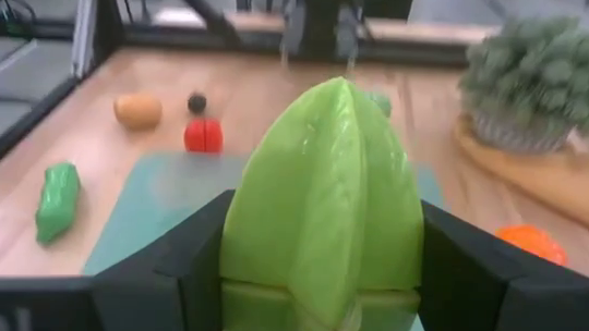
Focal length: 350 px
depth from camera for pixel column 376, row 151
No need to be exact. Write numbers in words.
Eighty-eight millimetres.
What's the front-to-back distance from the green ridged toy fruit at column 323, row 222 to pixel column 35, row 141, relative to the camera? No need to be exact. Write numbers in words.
Three hundred twenty-eight millimetres.
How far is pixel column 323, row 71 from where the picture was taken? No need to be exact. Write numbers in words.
Five hundred fifty-nine millimetres.
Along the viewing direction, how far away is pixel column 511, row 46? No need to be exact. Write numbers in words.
Three hundred fifty-seven millimetres.
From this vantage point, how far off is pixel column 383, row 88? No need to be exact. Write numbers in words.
Five hundred twenty-six millimetres.
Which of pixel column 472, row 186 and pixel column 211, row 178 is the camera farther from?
Pixel column 472, row 186.
